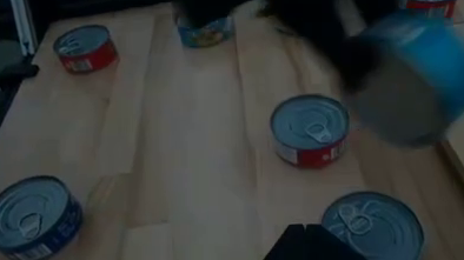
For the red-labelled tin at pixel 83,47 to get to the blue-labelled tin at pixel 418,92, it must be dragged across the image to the right.
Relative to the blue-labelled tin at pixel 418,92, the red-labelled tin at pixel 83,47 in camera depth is farther.
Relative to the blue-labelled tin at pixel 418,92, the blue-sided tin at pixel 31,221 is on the left in the image.
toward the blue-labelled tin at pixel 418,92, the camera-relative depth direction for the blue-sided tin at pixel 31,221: closer
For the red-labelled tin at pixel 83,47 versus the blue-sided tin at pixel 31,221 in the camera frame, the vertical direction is up.
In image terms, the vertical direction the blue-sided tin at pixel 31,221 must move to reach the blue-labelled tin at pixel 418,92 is up.
